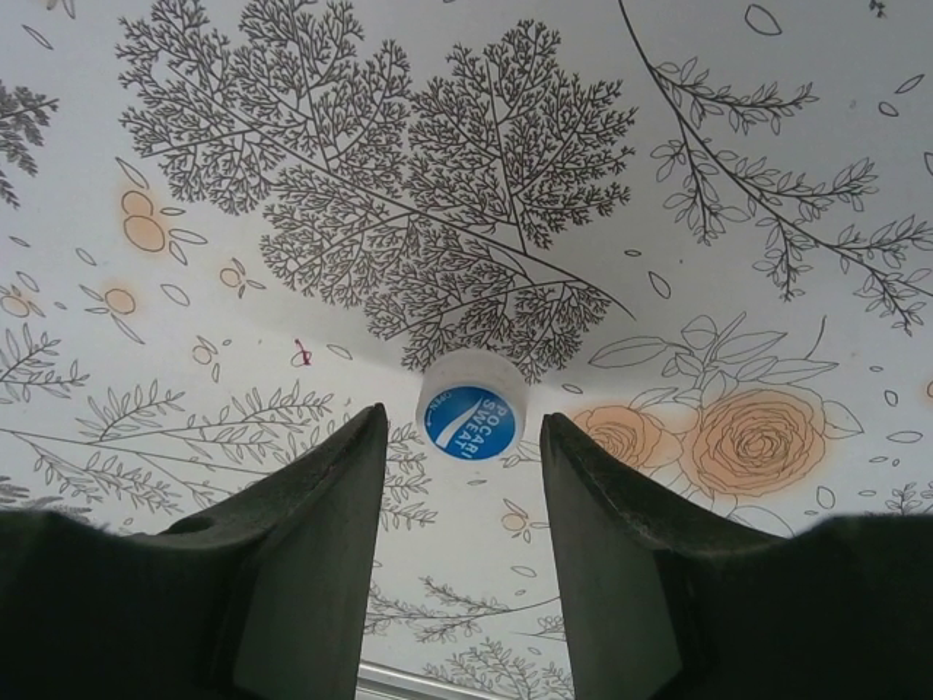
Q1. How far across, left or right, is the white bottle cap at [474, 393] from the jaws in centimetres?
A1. Right 0.3 cm

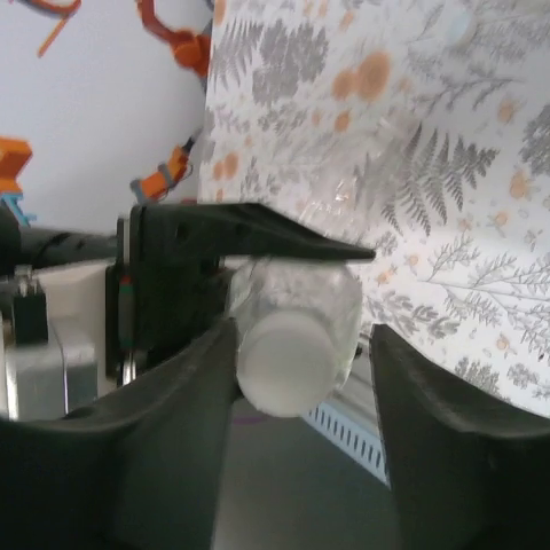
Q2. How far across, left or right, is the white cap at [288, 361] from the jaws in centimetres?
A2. Left 0.5 cm

